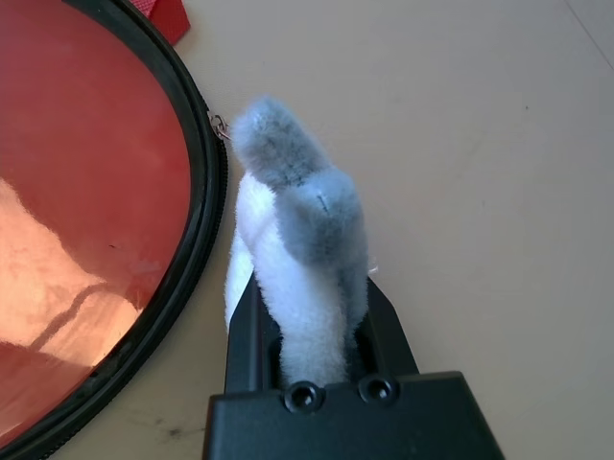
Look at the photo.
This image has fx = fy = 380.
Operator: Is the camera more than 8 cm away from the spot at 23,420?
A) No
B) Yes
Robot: B
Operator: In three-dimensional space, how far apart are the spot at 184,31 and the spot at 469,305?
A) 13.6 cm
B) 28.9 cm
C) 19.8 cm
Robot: C
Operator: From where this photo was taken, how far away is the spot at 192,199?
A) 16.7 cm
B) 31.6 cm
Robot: A
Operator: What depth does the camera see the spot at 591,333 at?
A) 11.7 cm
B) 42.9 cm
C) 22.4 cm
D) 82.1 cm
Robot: C
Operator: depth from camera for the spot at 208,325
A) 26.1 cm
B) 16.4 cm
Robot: B
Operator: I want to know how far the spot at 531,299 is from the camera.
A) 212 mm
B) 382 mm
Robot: A
